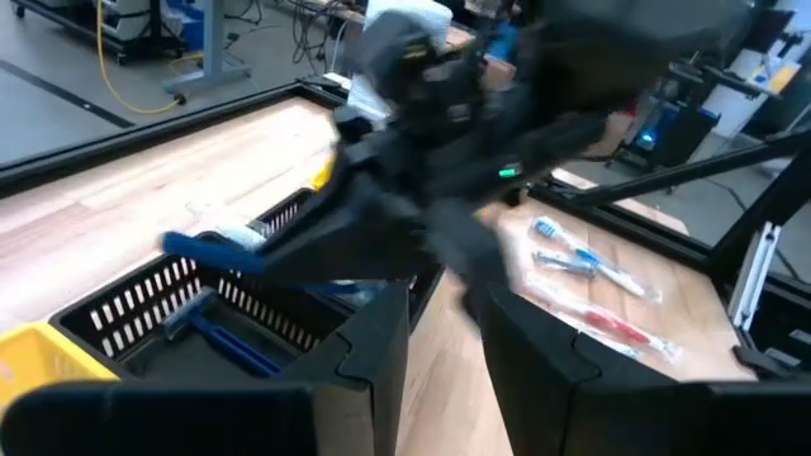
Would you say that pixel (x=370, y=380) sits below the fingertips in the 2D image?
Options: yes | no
yes

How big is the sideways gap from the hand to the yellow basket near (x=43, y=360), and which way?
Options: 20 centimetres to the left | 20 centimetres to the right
20 centimetres to the left

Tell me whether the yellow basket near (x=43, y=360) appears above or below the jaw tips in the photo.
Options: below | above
below

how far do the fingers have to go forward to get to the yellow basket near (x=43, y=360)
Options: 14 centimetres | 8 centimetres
8 centimetres

